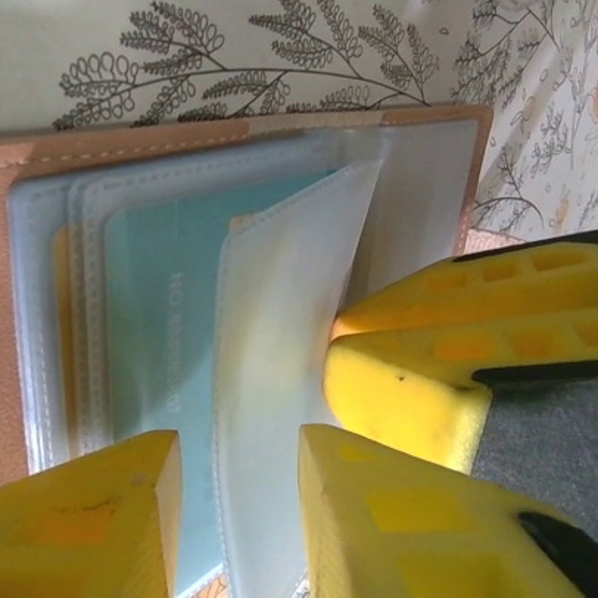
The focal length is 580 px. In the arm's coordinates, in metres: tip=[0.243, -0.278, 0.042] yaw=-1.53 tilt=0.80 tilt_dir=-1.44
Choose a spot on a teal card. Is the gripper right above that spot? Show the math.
Teal card: pixel (174, 302)
Spot straight below the gripper: (173, 409)
Gap right in the image ≈ 0.002 m
Gap up in the image ≈ 0.021 m
Image right, in the arm's axes = (cos(yaw), sin(yaw)) = (cos(-1.53), sin(-1.53)) = (0.041, -0.999)
Image up, in the arm's axes = (-sin(yaw), cos(yaw)) = (0.999, 0.041)
Move = gap right × image right + gap up × image up = 0.002 × (0.041, -0.999) + 0.021 × (0.999, 0.041) = (0.021, -0.001) m
New position = tip + move = (0.243, -0.278) + (0.021, -0.001) = (0.264, -0.279) m
Length of the move = √(0.021² + (-0.001)²) = 0.021 m
Lined up (within 0.02 m)? 0.021 ≥ 0.02, so no
